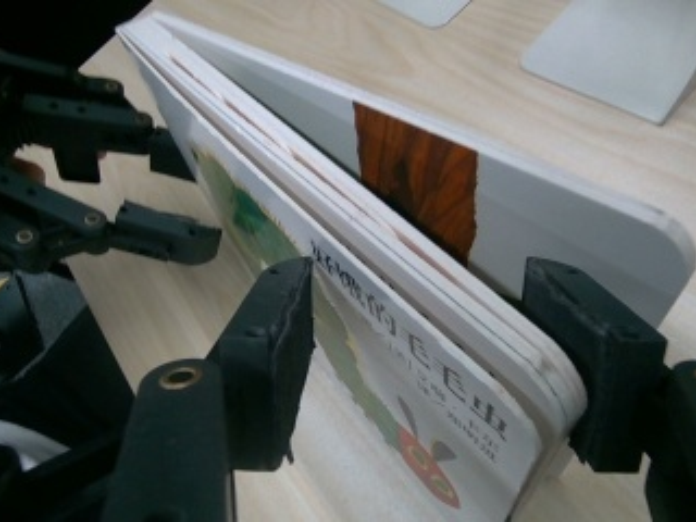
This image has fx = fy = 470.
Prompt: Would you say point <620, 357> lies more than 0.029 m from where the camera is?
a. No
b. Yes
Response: b. Yes

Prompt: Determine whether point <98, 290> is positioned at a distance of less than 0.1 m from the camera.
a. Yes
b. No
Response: b. No

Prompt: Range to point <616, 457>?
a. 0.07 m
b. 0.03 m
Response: a. 0.07 m

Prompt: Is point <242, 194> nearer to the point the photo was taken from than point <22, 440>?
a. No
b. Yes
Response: b. Yes

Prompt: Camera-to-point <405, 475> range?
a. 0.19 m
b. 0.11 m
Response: a. 0.19 m

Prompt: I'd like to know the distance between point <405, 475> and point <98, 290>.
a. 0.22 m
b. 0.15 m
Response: a. 0.22 m

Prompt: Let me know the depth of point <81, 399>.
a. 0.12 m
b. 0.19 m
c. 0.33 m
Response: c. 0.33 m

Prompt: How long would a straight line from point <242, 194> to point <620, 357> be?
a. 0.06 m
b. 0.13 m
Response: b. 0.13 m

